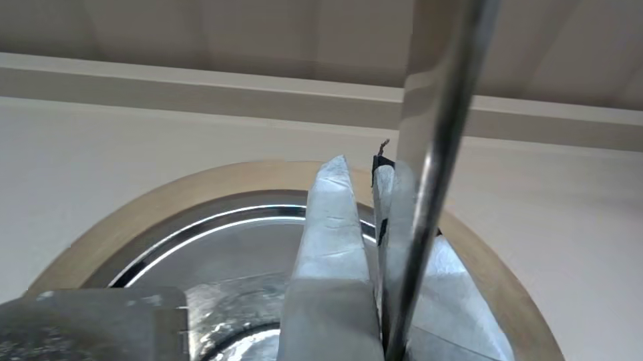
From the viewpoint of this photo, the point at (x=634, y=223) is 29.1 cm away.
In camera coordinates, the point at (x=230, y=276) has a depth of 24.4 cm.
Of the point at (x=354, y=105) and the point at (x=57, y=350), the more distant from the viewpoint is the point at (x=354, y=105).
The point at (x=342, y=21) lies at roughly 28.4 cm from the camera.
